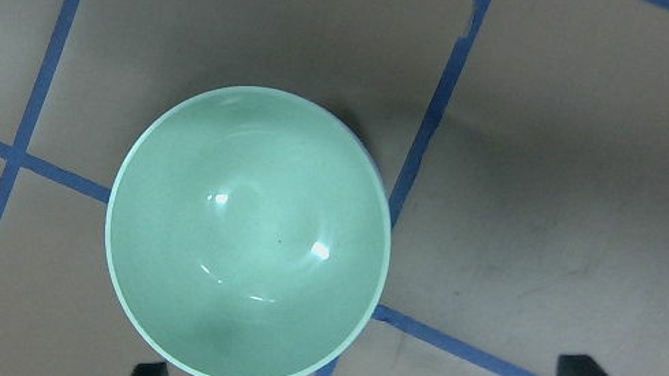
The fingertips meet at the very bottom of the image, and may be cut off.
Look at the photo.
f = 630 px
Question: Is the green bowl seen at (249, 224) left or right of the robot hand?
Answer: That's left.

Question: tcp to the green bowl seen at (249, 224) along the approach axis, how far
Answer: Looks like 0.230 m.

